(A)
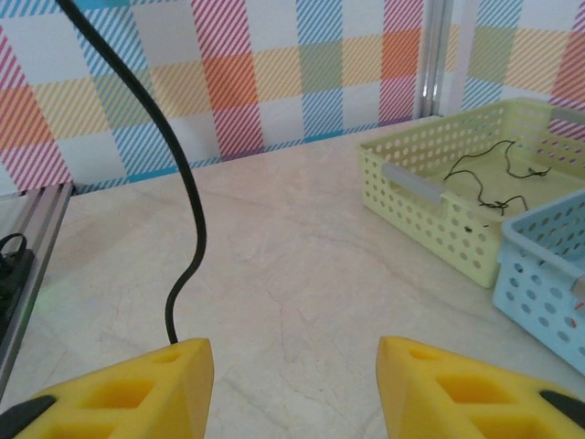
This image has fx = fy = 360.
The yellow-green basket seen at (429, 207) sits 34.8 centimeters from the camera.
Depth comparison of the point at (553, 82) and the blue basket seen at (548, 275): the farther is the point at (553, 82).
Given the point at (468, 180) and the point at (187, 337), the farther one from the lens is the point at (468, 180).
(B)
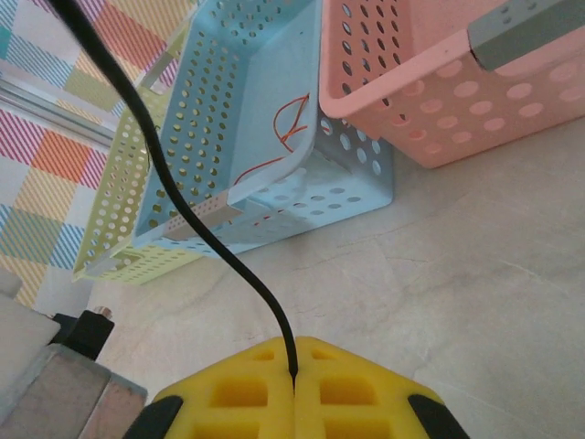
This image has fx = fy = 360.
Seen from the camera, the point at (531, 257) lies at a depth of 15.5 centimeters.
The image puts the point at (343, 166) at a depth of 18.0 centimeters.
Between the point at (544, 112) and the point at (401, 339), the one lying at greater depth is the point at (401, 339).
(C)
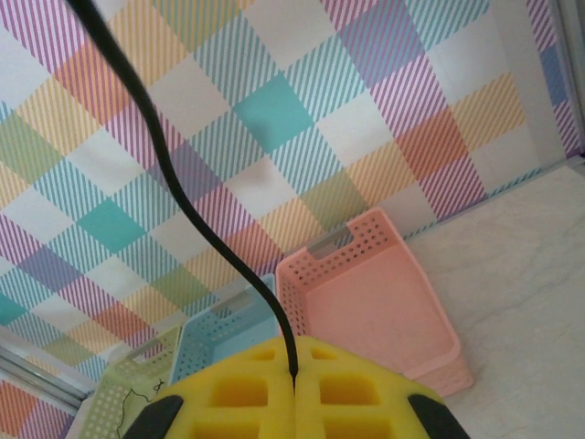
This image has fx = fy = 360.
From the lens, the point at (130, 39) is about 46.8 centimeters away.
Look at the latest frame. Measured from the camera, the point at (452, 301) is 48.2 centimeters away.
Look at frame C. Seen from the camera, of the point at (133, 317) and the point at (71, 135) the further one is the point at (133, 317).
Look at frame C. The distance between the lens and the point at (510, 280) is 45.5 centimeters.
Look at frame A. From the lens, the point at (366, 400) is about 25.3 centimeters away.
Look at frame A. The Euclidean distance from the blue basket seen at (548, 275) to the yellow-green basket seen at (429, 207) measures 12.2 centimeters.
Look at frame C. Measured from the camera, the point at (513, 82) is 50.3 centimeters away.
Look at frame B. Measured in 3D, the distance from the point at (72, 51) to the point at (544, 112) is 66.1 centimeters.
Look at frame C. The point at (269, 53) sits 47.9 centimeters from the camera.
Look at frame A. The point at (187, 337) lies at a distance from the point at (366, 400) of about 15.8 centimeters.
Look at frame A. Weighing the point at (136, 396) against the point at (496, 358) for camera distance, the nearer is the point at (136, 396).
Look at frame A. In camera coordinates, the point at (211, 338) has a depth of 31.2 centimeters.
